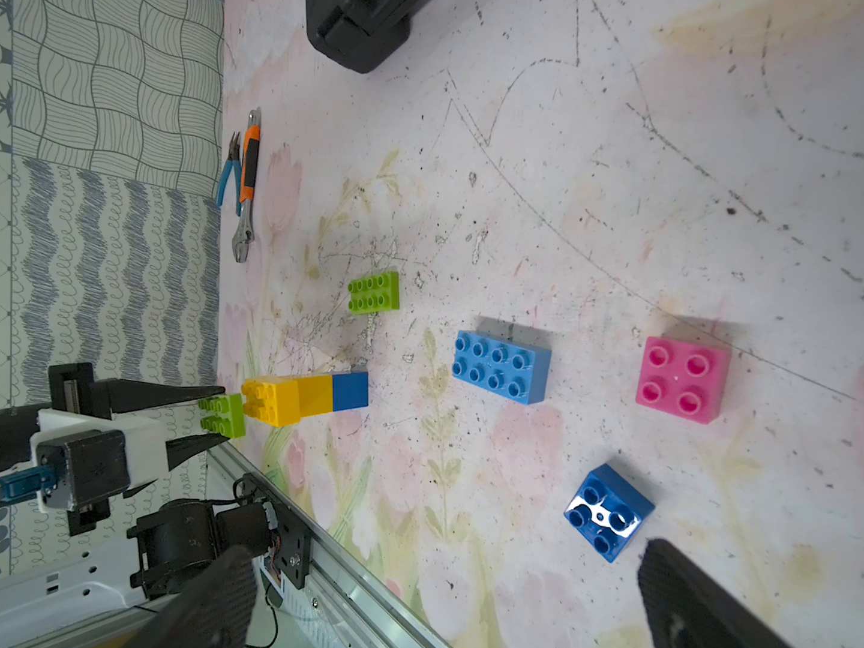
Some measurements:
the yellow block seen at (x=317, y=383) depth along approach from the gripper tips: 23.6 centimetres.
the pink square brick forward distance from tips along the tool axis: 9.6 centimetres.
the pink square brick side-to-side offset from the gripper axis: Right: 10.9 centimetres.
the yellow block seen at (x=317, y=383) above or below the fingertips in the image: Above.
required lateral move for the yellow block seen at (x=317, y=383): Left.
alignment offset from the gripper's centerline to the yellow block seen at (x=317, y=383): Left: 11.2 centimetres, down: 10.4 centimetres.
